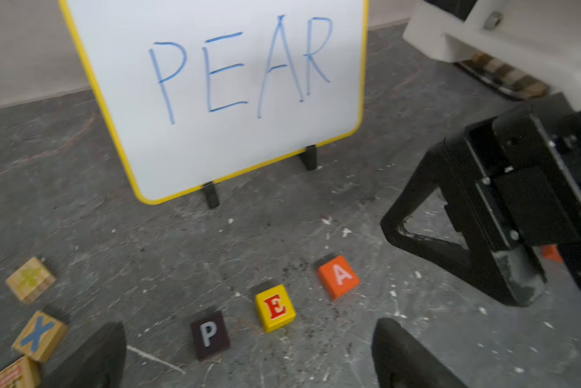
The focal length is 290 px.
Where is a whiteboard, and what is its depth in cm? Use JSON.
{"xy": [219, 40], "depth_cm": 28.6}
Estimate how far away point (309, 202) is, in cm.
35.6
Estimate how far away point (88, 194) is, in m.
0.358
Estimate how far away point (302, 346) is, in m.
0.267
